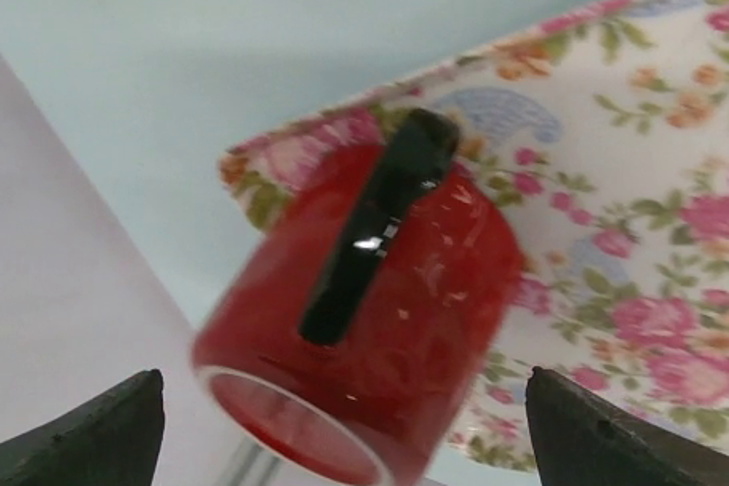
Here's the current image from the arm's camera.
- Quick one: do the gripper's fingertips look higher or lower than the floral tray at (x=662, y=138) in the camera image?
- lower
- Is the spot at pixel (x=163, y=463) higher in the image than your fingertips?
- no
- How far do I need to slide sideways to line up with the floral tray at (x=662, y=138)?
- 8 centimeters to the right
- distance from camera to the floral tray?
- 16 centimeters
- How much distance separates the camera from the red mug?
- 16 centimeters
